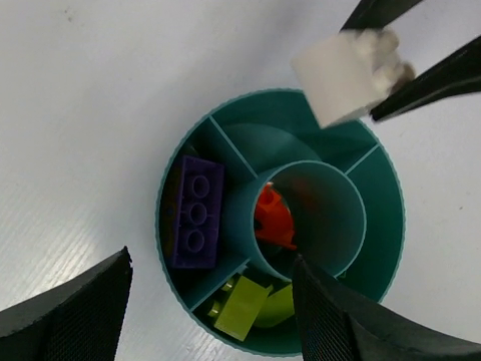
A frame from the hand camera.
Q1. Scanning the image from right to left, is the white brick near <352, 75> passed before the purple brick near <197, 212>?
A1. yes

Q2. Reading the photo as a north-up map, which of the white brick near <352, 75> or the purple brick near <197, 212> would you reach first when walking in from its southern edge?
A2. the purple brick

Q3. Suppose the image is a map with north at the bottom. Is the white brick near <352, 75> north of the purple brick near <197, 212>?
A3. no

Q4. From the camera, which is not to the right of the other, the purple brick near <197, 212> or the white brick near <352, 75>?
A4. the purple brick

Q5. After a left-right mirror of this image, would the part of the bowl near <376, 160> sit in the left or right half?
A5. left

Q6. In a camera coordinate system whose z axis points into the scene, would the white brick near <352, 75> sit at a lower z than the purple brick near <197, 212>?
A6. yes

